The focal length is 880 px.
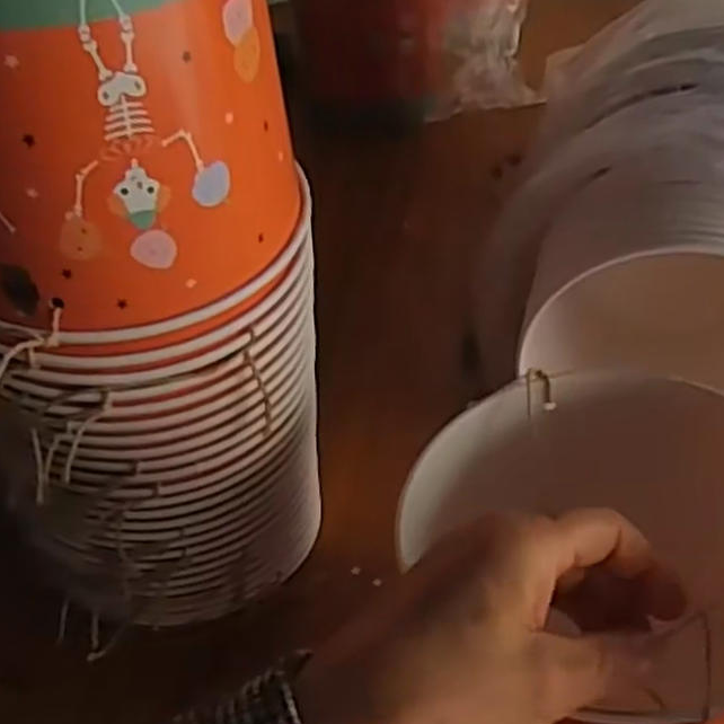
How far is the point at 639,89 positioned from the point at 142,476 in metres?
0.396

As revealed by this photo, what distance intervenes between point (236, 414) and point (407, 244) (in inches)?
15.38

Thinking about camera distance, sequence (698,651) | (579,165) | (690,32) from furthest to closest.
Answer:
(690,32) → (579,165) → (698,651)

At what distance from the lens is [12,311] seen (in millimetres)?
326

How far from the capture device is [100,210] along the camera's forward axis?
298 mm

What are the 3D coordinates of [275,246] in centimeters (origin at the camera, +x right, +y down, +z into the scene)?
(-3.4, -4.5, 35.5)

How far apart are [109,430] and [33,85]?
0.453 ft

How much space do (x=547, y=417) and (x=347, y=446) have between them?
202 millimetres

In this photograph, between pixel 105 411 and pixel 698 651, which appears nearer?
pixel 698 651

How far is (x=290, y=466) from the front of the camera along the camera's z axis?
0.441 m

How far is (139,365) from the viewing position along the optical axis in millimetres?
343

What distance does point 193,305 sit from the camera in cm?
33.2

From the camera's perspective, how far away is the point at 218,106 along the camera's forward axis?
0.304m

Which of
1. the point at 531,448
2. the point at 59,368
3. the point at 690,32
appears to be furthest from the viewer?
the point at 690,32

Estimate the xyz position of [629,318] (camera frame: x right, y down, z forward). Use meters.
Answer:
(0.174, -0.027, 0.580)

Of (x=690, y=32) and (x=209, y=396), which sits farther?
(x=690, y=32)

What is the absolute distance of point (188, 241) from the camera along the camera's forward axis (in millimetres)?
317

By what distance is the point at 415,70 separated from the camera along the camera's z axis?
0.831 m

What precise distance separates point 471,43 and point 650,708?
713 millimetres

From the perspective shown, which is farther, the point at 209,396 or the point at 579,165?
the point at 579,165

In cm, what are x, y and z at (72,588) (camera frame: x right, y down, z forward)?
(-15.1, 11.9, 44.6)

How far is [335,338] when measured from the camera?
2.123 feet

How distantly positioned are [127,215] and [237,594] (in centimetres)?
22.3
